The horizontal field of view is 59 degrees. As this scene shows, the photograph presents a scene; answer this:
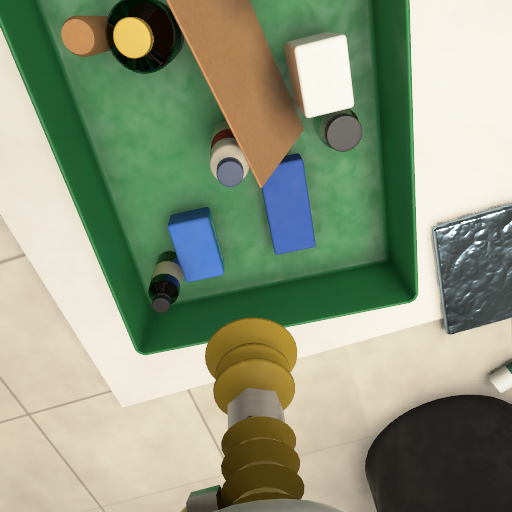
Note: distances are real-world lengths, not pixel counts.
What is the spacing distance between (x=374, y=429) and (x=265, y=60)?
2.417 feet

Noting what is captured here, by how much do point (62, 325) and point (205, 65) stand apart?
0.51 meters

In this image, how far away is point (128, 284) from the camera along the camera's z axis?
64.4cm

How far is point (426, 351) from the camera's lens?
2.730 feet

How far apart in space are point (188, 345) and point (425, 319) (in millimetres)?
421

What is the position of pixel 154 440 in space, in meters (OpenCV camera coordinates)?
(-0.202, 0.367, 0.896)

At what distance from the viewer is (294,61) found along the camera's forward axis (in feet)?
1.64

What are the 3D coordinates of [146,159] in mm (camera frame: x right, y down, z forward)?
(-151, -133, 620)

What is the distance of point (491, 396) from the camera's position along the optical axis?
0.90 m

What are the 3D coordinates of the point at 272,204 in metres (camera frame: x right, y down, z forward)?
(0.023, -0.072, 0.626)

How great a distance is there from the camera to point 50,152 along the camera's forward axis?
61.4 cm

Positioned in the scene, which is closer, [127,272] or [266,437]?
[266,437]

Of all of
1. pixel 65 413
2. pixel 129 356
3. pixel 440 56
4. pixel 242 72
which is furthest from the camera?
pixel 65 413

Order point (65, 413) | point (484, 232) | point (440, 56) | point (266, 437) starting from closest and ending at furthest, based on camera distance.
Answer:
point (266, 437)
point (440, 56)
point (484, 232)
point (65, 413)

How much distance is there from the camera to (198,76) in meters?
0.57

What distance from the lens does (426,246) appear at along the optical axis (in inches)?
28.31

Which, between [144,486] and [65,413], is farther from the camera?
[144,486]

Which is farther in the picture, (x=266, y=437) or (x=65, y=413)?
(x=65, y=413)

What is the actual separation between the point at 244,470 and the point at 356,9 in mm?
592

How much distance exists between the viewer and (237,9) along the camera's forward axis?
1.676 feet

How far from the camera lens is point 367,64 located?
581 mm

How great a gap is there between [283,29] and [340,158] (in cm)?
18.4

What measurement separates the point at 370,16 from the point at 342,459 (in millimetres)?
833
